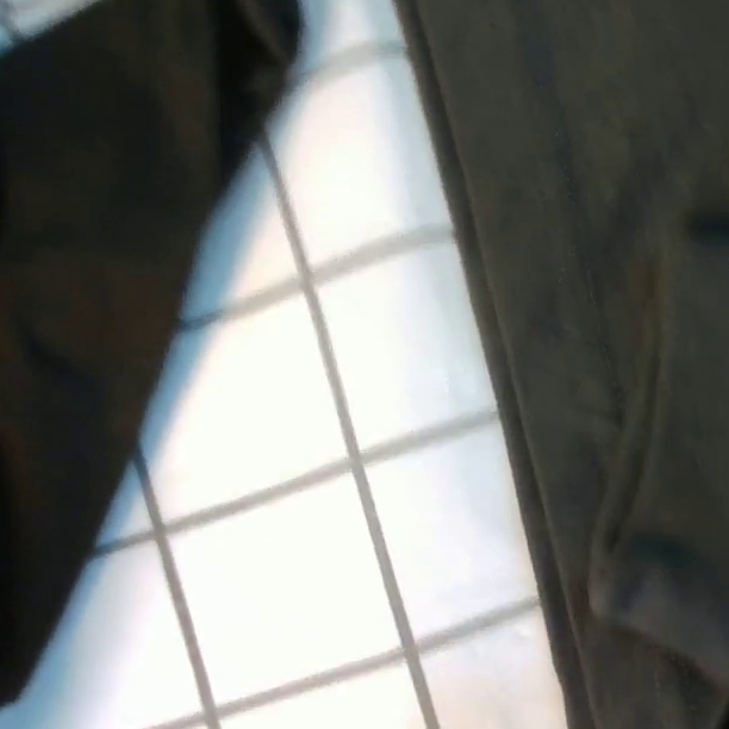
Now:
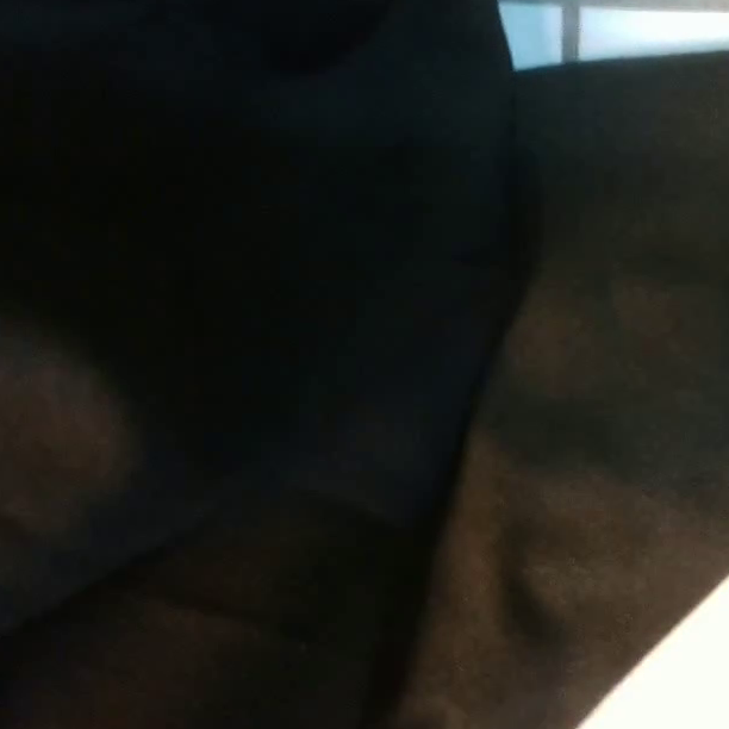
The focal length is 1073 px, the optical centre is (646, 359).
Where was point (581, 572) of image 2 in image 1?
[85, 331]
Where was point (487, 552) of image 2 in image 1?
[17, 335]
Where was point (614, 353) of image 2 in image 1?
[55, 188]
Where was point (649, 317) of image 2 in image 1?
[69, 159]
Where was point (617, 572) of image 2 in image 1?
[109, 325]
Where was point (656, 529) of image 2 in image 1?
[124, 289]
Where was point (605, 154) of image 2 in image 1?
[26, 84]
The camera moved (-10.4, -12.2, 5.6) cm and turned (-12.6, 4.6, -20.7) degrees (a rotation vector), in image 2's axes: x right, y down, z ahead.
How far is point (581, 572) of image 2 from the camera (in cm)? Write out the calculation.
In image 1: (85, 331)
Lens distortion: small
Corrected for the turn = (85, 331) rotated by (12.6, -4.6, 20.7) degrees = (34, -150)
Disparity in y = -150 - 572 = -722 px
Pixels from centre = -150 - 359 = -509 px
Depth = (focal length × move down - pixels from centre × move ahead) / disparity = (1073 × (-12.2) - (-509) × 5.6) / (-722) = (-13090.6 - (-2850.4)) / (-722) = -10240.2 / (-722) = 14.2 cm
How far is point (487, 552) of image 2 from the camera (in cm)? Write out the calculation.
In image 1: (17, 335)
Lens distortion: small
Corrected for the turn = (17, 335) rotated by (12.6, -4.6, 20.7) degrees = (-42, -175)
Disparity in y = -175 - 552 = -727 px
Pixels from centre = -175 - 359 = -534 px
Depth = (focal length × move down - pixels from centre × move ahead) / disparity = (1073 × (-12.2) - (-534) × 5.6) / (-727) = (-13090.6 - (-2990.4)) / (-727) = -10100.2 / (-727) = 13.9 cm
